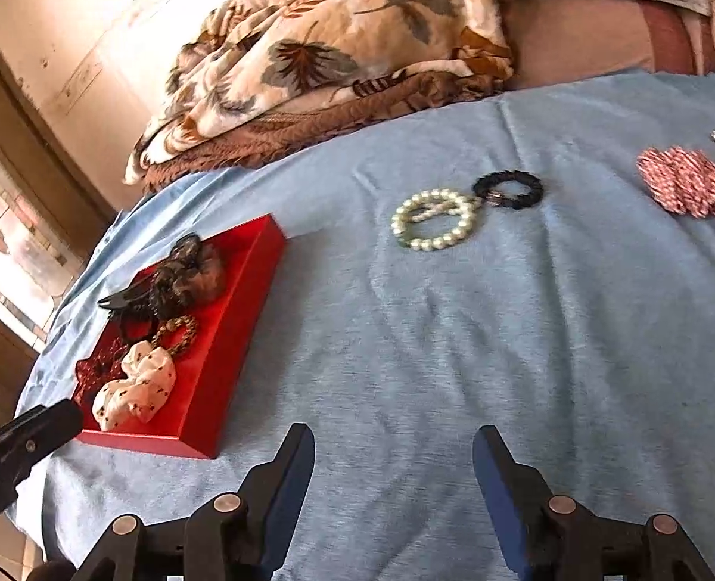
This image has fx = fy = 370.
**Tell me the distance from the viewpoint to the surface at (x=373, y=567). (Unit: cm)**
Estimated at 13.4 cm.

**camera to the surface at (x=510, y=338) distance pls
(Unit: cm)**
The depth is 19.5 cm.

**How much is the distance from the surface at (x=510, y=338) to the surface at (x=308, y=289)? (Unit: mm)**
About 170 mm.

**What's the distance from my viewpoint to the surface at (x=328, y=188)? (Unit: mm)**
That's 422 mm.

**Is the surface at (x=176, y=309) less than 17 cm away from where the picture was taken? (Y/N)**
N

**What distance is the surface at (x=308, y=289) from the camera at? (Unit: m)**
Roughly 0.304 m from the viewpoint.

